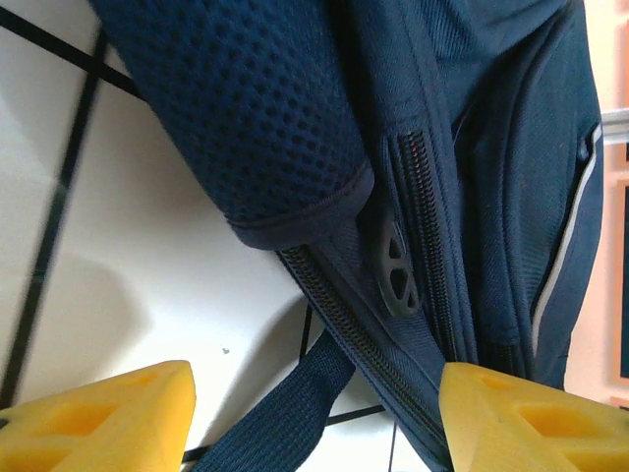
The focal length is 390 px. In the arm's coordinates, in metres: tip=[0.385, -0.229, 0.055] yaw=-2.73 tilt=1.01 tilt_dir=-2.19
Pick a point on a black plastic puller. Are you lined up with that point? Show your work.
Black plastic puller: pixel (393, 266)
Spot straight below the gripper: (203, 348)
Error right in the picture ~ 0.018 m
Error up in the picture ~ 0.027 m
Picture right, in the arm's axes = (cos(yaw), sin(yaw)) = (cos(-2.73), sin(-2.73)) = (-0.916, -0.400)
Picture up, in the arm's axes = (-sin(yaw), cos(yaw)) = (0.400, -0.916)
Move = error right * picture right + error up * picture up = 0.018 * (-0.916, -0.400) + 0.027 * (0.400, -0.916) = (-0.006, -0.032) m
New position = tip + move = (0.385, -0.229) + (-0.006, -0.032) = (0.379, -0.261) m
Distance to move = sqrt((-0.006)**2 + (-0.032)**2) = 0.033 m
Lined up (within 0.02 m)? 0.033 >= 0.02, so no
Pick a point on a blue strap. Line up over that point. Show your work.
Blue strap: pixel (284, 413)
Spot straight below the gripper: (203, 348)
Error right in the picture ~ 0.020 m
Error up in the picture ~ -0.023 m
Picture right, in the arm's axes = (cos(yaw), sin(yaw)) = (cos(-2.73), sin(-2.73)) = (-0.916, -0.400)
Picture up, in the arm's axes = (-sin(yaw), cos(yaw)) = (0.400, -0.916)
Move = error right * picture right + error up * picture up = 0.020 * (-0.916, -0.400) + (-0.023) * (0.400, -0.916) = (-0.028, 0.013) m
New position = tip + move = (0.385, -0.229) + (-0.028, 0.013) = (0.357, -0.216) m
Distance to move = sqrt((-0.028)**2 + 0.013**2) = 0.031 m
Lined up to begin with (within 0.02 m)? 0.031 >= 0.02, so no
